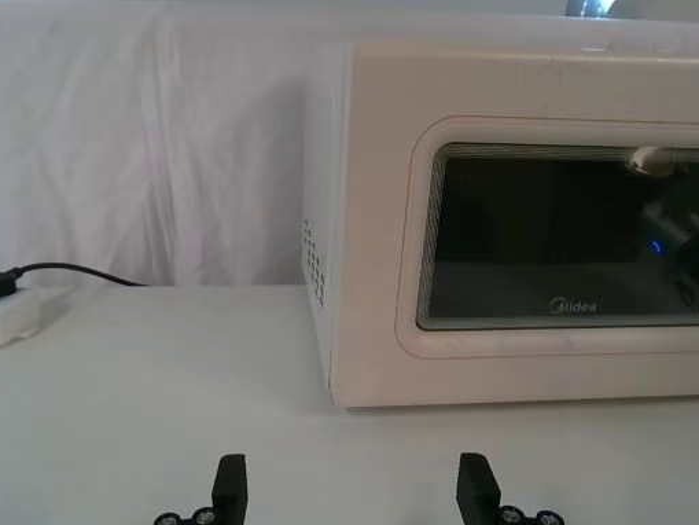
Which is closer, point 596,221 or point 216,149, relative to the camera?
point 596,221

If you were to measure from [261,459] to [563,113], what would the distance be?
0.282 meters

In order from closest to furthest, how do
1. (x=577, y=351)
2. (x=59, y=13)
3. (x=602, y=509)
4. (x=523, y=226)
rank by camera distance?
(x=602, y=509) < (x=523, y=226) < (x=577, y=351) < (x=59, y=13)

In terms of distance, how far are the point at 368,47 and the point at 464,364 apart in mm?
217

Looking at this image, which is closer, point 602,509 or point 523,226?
point 602,509

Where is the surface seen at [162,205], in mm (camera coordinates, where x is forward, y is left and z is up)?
(648, 225, 68)

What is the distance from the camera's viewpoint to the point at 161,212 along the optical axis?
0.650 metres

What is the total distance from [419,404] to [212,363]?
0.595 ft

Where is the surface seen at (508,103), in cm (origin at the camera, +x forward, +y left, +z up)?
(32.2, -9.1, 9.1)

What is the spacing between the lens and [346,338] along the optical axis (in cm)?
36.1

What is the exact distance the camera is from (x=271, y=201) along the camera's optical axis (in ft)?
2.190

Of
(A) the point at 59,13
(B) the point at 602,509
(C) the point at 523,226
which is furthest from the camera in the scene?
(A) the point at 59,13

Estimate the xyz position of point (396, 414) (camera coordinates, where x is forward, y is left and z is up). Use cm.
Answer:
(39.8, -3.4, -11.2)

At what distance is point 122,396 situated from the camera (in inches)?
15.87

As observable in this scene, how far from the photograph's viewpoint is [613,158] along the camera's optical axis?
351 mm

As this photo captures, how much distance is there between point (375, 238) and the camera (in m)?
0.339

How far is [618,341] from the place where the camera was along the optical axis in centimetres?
39.9

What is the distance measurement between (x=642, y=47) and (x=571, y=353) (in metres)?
0.470

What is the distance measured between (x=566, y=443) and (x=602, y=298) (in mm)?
104

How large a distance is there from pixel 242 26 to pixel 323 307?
35.9 centimetres

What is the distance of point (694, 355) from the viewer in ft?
1.357

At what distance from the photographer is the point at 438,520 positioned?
301 mm

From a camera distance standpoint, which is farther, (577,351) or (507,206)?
(577,351)
